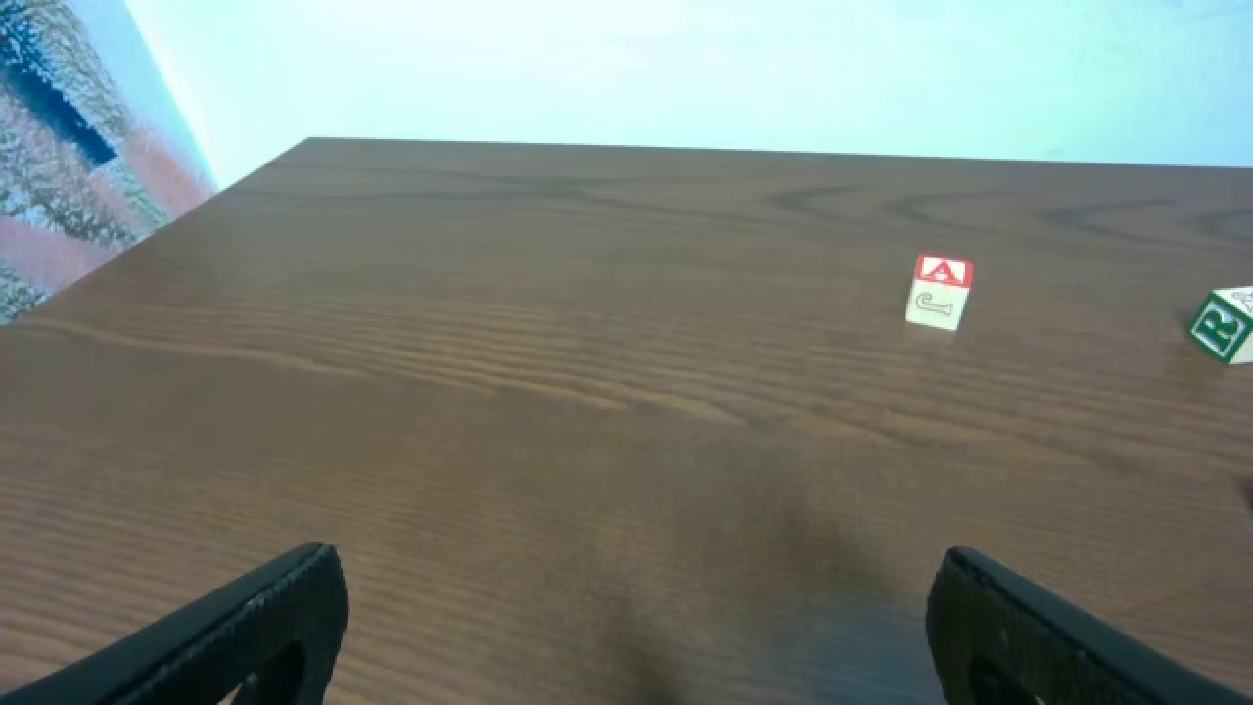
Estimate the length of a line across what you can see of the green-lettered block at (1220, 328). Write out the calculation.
Actual span ≈ 3.8 cm
Opposite edges: (1220, 288), (1220, 361)
Span in the image = 361 − 288 = 73 px
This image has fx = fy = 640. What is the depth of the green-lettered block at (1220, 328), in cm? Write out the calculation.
Depth = focal length × actual span ÷ span in the image = 640 × 3.8 ÷ 73 = 33.3 cm
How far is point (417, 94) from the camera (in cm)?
68.4
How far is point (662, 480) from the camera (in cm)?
29.9
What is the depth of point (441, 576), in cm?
26.8
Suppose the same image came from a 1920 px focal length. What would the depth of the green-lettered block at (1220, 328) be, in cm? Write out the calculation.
Depth = focal length × actual span ÷ span in the image = 1920 × 3.8 ÷ 73 = 99.9 cm
